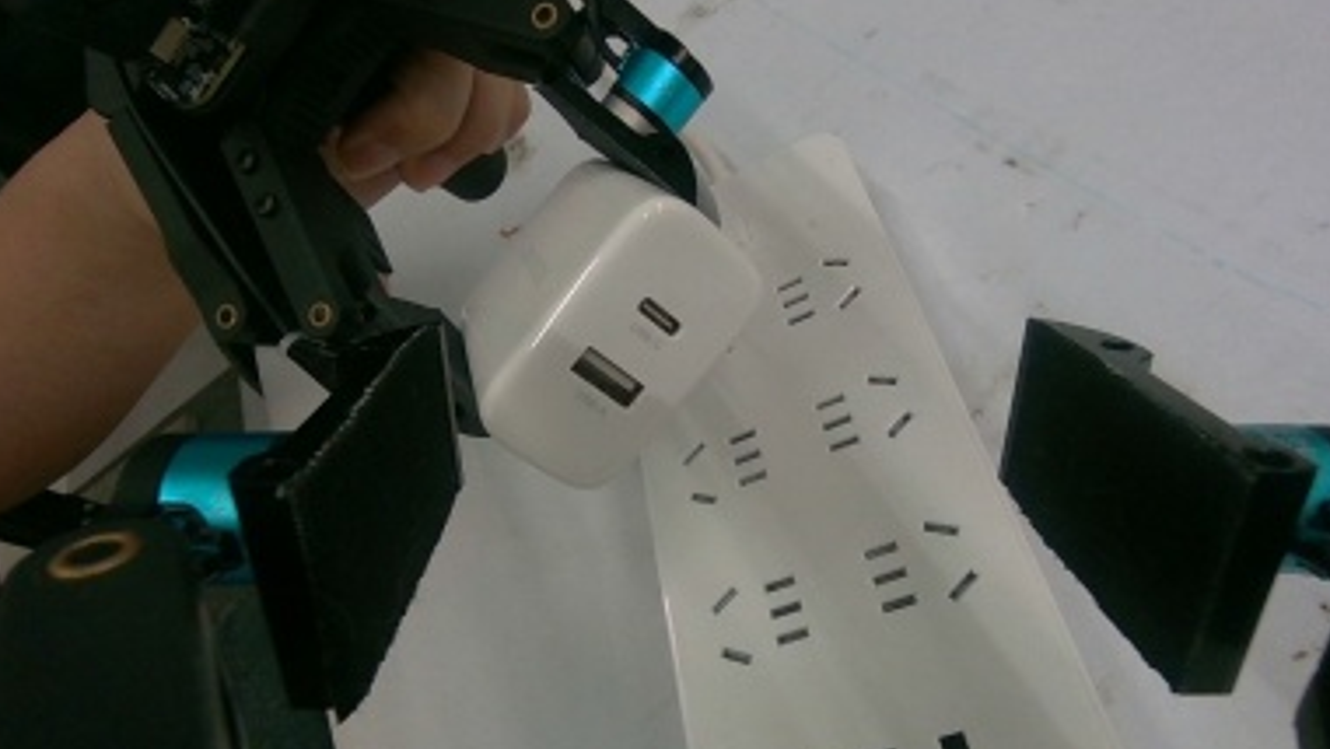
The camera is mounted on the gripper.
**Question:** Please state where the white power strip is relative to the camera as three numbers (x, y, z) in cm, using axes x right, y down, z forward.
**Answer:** (4.6, 6.2, 15.9)

